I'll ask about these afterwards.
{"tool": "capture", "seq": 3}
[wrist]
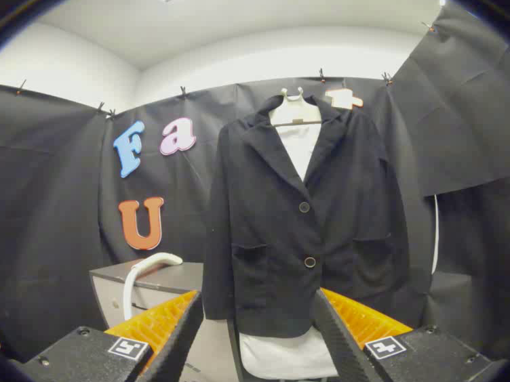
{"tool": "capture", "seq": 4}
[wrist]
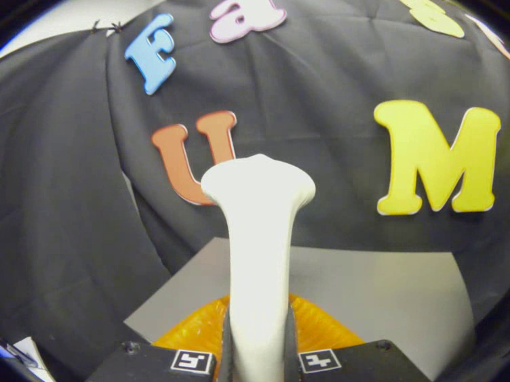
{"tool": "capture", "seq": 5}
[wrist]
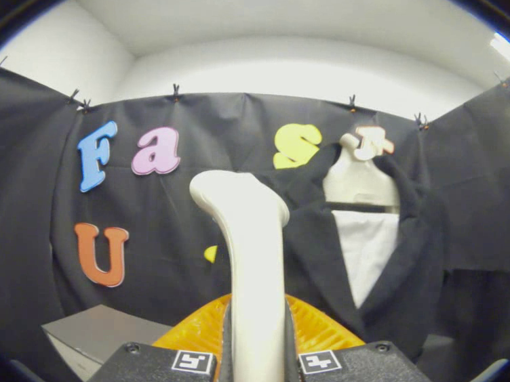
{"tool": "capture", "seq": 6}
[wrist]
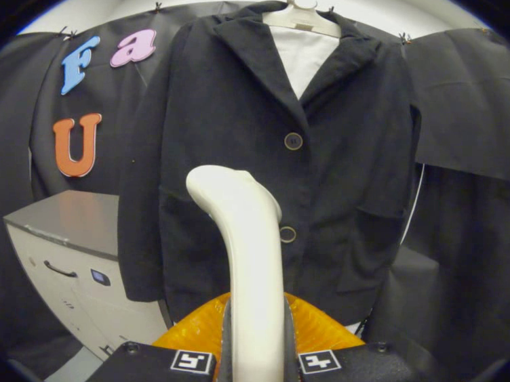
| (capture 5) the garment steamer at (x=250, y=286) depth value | 11 cm |
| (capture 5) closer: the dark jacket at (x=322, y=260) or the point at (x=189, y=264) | the dark jacket at (x=322, y=260) |
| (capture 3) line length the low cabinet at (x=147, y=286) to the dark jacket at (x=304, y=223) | 45 cm |
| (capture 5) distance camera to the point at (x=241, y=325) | 9 cm |
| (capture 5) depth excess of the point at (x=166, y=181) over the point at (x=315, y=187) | 46 cm |
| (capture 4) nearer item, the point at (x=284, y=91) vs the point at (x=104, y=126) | the point at (x=284, y=91) |
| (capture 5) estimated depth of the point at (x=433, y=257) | 26 cm |
